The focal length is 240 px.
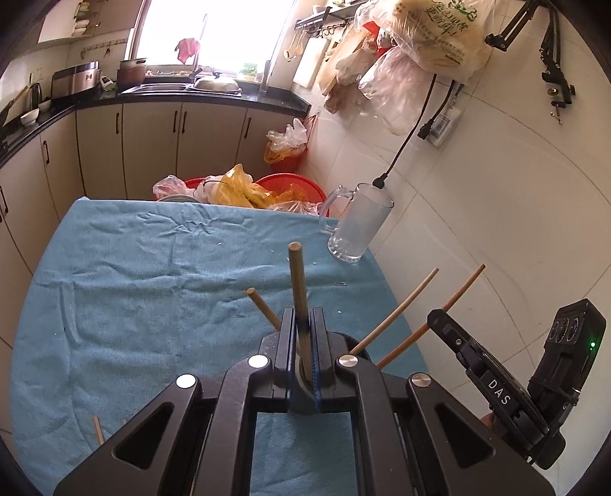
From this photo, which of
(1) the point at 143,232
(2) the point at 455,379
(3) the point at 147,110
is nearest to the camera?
(1) the point at 143,232

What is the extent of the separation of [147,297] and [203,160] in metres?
1.184

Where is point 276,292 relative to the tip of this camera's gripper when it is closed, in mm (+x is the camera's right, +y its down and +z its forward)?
(-44, 27, 243)

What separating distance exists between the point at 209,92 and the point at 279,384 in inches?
56.55

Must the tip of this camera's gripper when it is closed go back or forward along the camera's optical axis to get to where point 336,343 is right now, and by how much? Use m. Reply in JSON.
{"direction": "back", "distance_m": 0.034}

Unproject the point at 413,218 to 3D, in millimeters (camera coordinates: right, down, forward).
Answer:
(282, -93, 552)

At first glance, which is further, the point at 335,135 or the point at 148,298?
the point at 335,135

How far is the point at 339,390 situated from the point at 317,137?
3.857 ft

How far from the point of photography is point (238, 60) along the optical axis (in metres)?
1.223

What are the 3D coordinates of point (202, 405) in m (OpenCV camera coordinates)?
(-0.035, 0.053, 0.064)

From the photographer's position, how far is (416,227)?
546 millimetres

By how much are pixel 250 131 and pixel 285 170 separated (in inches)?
12.75

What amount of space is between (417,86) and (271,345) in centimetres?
67.0

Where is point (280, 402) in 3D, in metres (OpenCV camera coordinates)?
(-0.008, 0.050, 0.068)

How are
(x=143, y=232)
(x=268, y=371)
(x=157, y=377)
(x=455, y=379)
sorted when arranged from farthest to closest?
(x=455, y=379), (x=143, y=232), (x=157, y=377), (x=268, y=371)

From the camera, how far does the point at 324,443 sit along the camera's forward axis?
0.741 feet

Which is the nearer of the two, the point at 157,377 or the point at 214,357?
the point at 157,377

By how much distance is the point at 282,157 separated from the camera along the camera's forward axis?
1118 mm

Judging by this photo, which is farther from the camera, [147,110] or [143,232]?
[147,110]

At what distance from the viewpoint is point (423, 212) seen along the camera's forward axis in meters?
0.522

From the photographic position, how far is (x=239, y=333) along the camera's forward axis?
303 millimetres

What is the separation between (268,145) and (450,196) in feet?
3.141

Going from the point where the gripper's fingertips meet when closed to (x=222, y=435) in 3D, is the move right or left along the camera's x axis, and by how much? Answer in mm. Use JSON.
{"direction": "left", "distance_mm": 21}

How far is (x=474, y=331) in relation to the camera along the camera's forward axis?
37.3cm

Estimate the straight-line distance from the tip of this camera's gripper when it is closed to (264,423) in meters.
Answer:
0.201

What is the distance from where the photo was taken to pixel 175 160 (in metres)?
1.162

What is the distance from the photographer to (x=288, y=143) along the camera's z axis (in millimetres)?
1070
